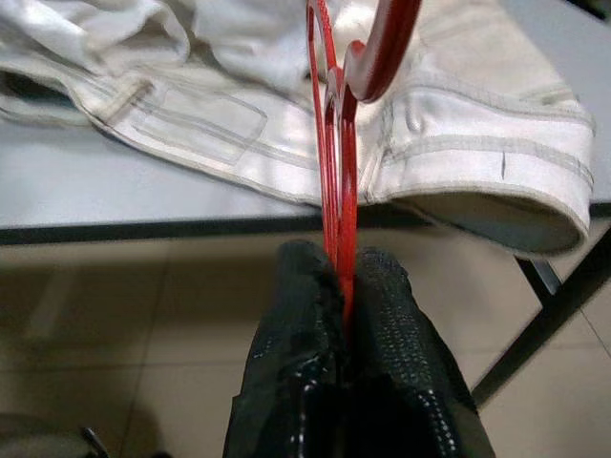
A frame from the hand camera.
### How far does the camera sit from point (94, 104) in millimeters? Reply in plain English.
Point (94, 104) sits 261 mm from the camera.

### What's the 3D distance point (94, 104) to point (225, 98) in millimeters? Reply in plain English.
The vector from point (94, 104) to point (225, 98) has a length of 88 mm.

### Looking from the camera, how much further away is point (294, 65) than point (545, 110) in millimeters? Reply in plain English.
From the camera, point (294, 65) is more distant than point (545, 110) by 59 mm.

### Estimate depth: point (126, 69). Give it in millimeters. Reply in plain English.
From the lens, point (126, 69) is about 287 mm away.

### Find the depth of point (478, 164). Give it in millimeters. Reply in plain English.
Judging by eye, point (478, 164) is 182 mm from the camera.

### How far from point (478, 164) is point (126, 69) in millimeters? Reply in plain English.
The straight-line distance between point (126, 69) and point (478, 164) is 254 mm.

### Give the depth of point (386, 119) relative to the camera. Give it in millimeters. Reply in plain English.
Point (386, 119) sits 239 mm from the camera.

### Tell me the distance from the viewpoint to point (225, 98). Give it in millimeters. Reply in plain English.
The estimated depth of point (225, 98) from the camera is 270 mm.

